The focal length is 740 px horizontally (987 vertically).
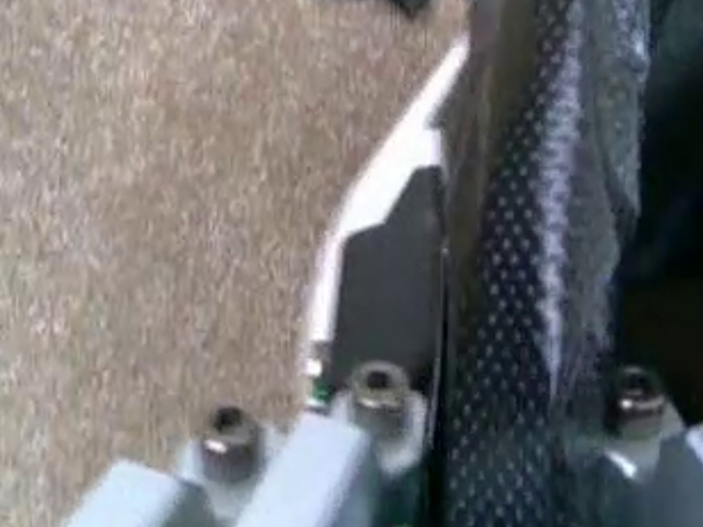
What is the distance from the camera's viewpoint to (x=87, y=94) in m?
0.325

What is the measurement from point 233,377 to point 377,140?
0.372ft

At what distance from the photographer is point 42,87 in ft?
1.049

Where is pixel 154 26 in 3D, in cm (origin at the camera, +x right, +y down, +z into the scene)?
(-8.9, -8.1, 33.9)

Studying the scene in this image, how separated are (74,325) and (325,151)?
126 millimetres

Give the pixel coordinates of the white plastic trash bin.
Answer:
(386, 147)

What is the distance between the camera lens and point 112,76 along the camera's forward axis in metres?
0.330

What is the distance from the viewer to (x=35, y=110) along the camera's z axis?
1.041 ft

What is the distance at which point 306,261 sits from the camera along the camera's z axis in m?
0.348

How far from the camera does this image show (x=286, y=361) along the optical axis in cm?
33.8

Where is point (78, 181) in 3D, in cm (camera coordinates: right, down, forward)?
(-11.5, -2.6, 31.9)

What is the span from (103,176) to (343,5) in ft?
0.436

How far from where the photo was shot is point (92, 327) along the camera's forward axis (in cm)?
31.3

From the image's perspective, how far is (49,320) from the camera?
0.308m

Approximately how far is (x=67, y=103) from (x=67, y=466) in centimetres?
11.4
